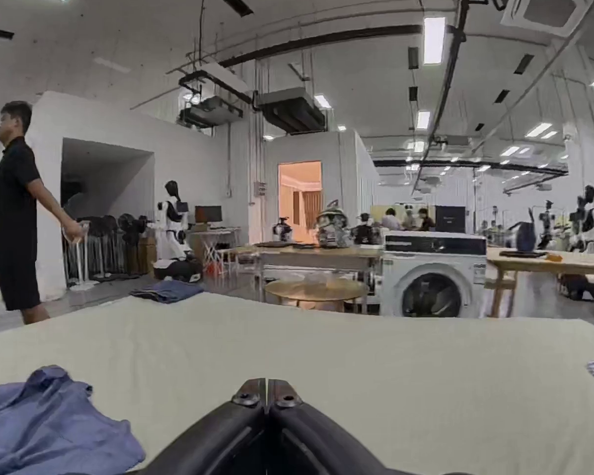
Depth estimate for the surface at x=251, y=103, please.
19.3 ft.

Depth estimate for the surface at x=229, y=261, please.
16.1 ft.

Depth estimate for the surface at x=86, y=131, please.
11.5 ft.

Depth estimate for the surface at x=26, y=313, please.
3.3 ft.

Depth estimate for the surface at x=81, y=133, please.
11.2 ft.

Depth estimate for the surface at x=369, y=331, please.
2.8 ft.

Estimate the distance from the camera to the surface at x=445, y=243.
4.6 ft.

